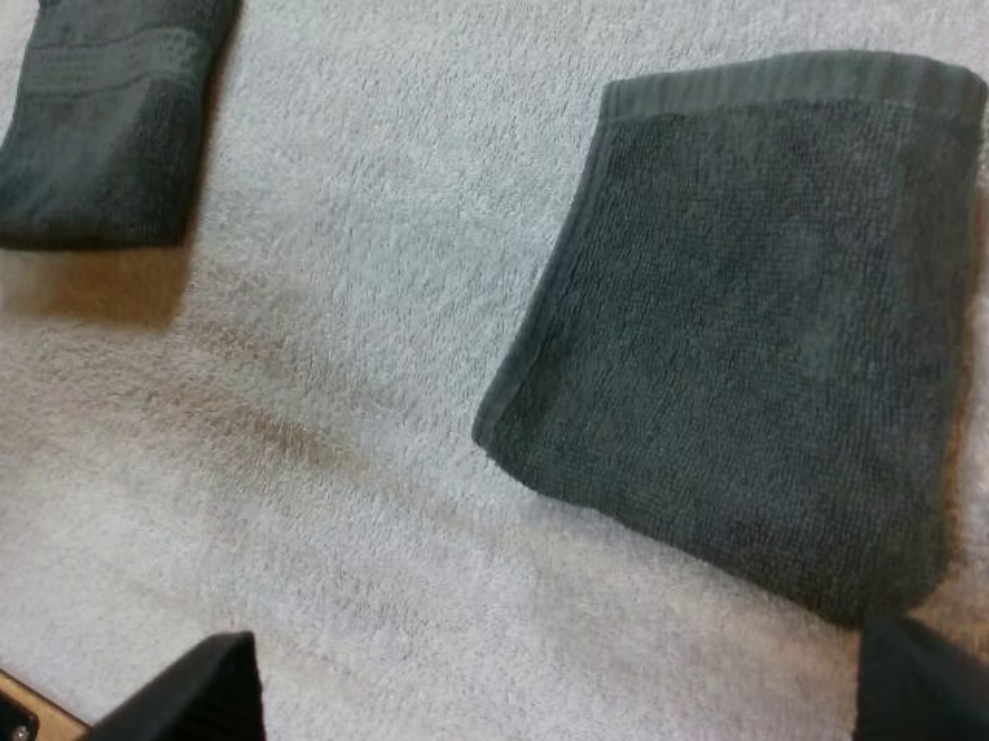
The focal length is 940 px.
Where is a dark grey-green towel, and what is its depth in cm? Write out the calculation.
Position in the image: (730, 377)
Opposite edges: (687, 551), (883, 53)
Apparent span = sqrt((883 - 687)**2 + (551 - 53)**2) = 535 px
Actual span ~ 16.6 cm
Distance from the camera = focal length * actual span / apparent span = 940 * 16.6 / 535 = 29.2 cm
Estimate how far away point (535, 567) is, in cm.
34.3
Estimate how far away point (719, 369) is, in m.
0.297
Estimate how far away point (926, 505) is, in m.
0.269
